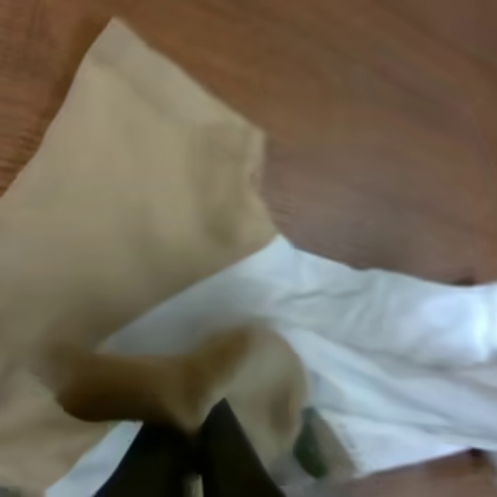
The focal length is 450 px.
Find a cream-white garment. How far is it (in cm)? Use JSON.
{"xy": [338, 305], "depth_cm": 21.0}
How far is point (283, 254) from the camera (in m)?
0.189
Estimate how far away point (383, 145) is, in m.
0.237
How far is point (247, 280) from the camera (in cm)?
18.3
